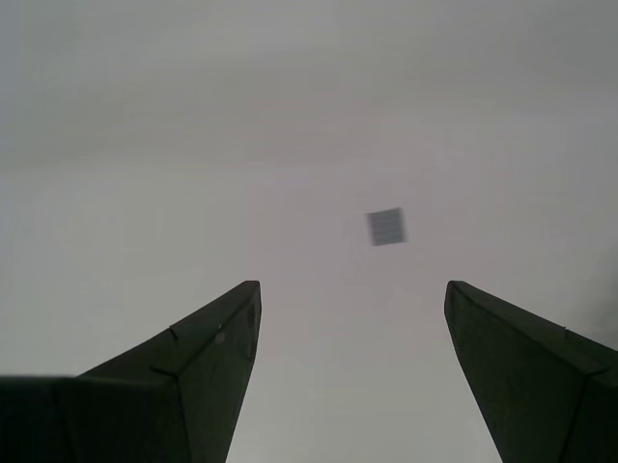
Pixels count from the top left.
more distant of pixel (487,307) / pixel (90,70): Pixel (90,70)
depth reading for pixel (410,99): 253 millimetres
distance pixel (410,99) to pixel (288,434): 265 millimetres
measured depth of pixel (207,400): 68 millimetres
pixel (67,204) depth: 278 millimetres
estimated 3D distance, pixel (90,70) to pixel (207,400): 286 millimetres
